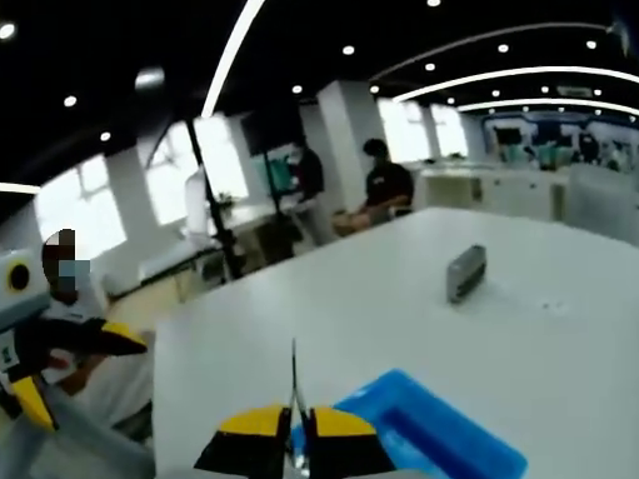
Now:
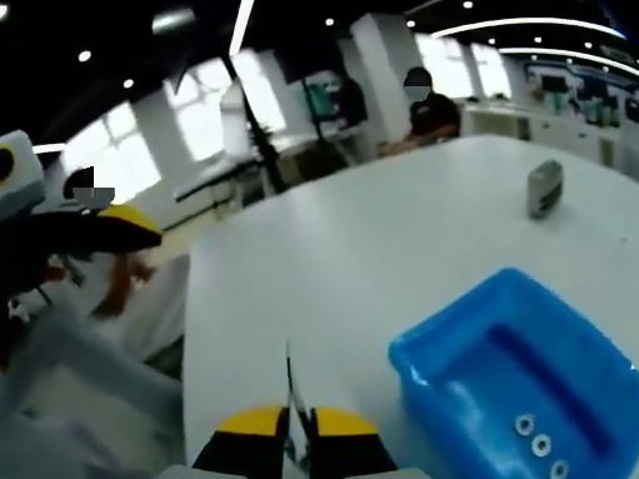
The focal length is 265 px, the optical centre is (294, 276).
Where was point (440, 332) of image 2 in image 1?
hidden
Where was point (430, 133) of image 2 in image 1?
[384, 203]
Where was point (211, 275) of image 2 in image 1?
[175, 358]
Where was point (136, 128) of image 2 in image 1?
[108, 183]
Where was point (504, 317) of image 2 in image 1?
[396, 402]
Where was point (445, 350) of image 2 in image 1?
hidden
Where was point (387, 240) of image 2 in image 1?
[317, 334]
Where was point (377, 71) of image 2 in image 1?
[338, 140]
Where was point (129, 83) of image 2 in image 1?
[106, 136]
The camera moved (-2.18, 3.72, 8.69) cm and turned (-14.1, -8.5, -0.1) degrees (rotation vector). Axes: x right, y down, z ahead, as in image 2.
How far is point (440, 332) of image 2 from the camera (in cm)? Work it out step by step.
In image 1: hidden, so can't triangulate
Estimated depth: about 14.4 cm
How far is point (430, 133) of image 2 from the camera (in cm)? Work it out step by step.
In image 1: (384, 203)
Lens distortion: too large to triangulate
Estimated depth: about 158.7 cm
